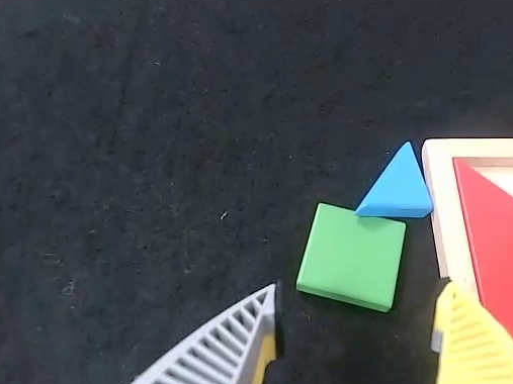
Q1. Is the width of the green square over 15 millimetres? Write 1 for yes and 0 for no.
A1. 1

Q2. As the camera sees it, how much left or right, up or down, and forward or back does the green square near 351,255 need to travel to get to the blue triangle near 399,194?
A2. Right: 21 millimetres / up: 23 millimetres / forward: 16 millimetres

